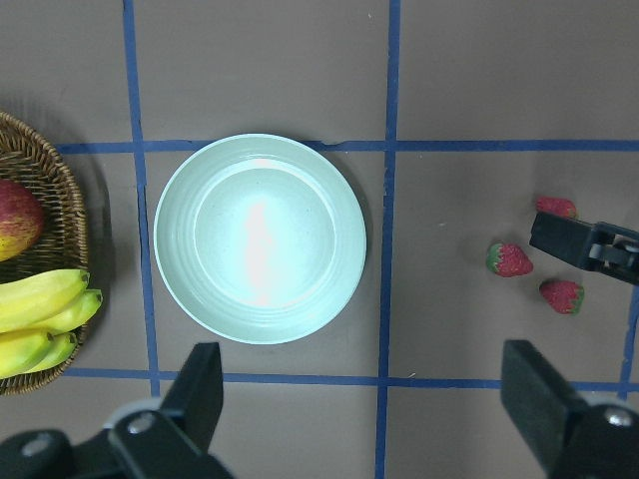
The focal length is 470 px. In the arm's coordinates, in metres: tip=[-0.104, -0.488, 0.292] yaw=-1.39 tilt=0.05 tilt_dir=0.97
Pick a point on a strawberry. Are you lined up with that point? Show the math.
Strawberry: pixel (506, 259)
Going straight down, the gripper lands at: (357, 229)
Error right in the picture ≈ 0.131 m
Error up in the picture ≈ -0.027 m
Picture right, in the arm's axes = (cos(yaw), sin(yaw)) = (cos(-1.39), sin(-1.39)) = (0.180, -0.984)
Picture up, in the arm's axes = (-sin(yaw), cos(yaw)) = (0.984, 0.180)
Move = error right × picture right + error up × picture up = 0.131 × (0.180, -0.984) + (-0.027) × (0.984, 0.180) = (-0.003, -0.134) m
Goal = tip + move = (-0.104, -0.488) + (-0.003, -0.134) = (-0.107, -0.622) m
Length of the move = √((-0.003)² + (-0.134)²) = 0.134 m
Lined up (within 0.02 m)? 0.134 ≥ 0.02, so no
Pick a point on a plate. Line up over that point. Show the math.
Plate: pixel (261, 232)
Going straight down, the gripper lands at: (357, 229)
Error right in the picture ≈ -0.092 m
Error up in the picture ≈ -0.003 m
Picture right, in the arm's axes = (cos(yaw), sin(yaw)) = (cos(-1.39), sin(-1.39)) = (0.180, -0.984)
Picture up, in the arm's axes = (-sin(yaw), cos(yaw)) = (0.984, 0.180)
Move = error right × picture right + error up × picture up = -0.092 × (0.180, -0.984) + (-0.003) × (0.984, 0.180) = (-0.020, 0.090) m
Goal = tip + move = (-0.104, -0.488) + (-0.020, 0.090) = (-0.124, -0.398) m
Length of the move = √((-0.020)² + 0.090²) = 0.092 m
Lined up already (within 0.02 m)? 0.092 ≥ 0.02, so no
